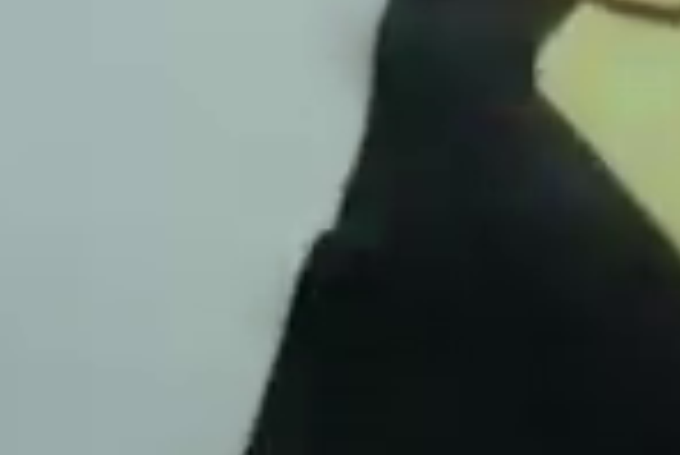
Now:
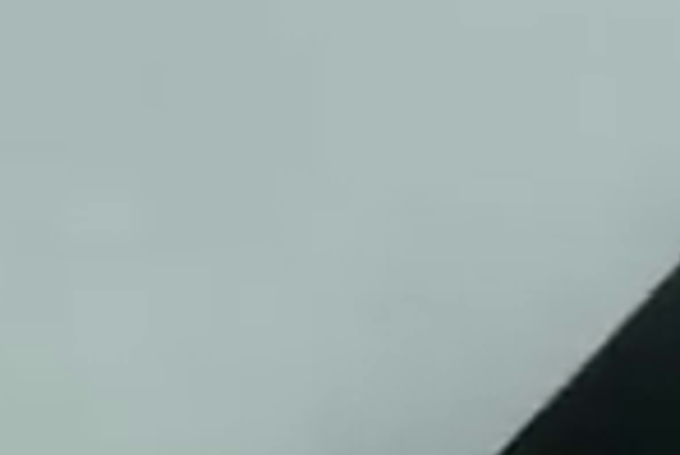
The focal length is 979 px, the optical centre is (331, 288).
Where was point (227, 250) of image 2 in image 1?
out of view
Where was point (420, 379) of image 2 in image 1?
out of view
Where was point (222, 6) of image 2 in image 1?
out of view
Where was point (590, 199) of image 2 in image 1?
out of view
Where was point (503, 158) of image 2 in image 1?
out of view
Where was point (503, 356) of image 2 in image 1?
out of view
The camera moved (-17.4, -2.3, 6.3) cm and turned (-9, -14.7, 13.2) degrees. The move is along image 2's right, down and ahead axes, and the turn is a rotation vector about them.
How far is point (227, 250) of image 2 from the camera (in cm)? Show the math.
In image 1: out of view, so can't triangulate
Depth ≈ 23.2 cm
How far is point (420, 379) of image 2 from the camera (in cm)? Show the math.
In image 1: out of view, so can't triangulate
Depth ≈ 19.8 cm
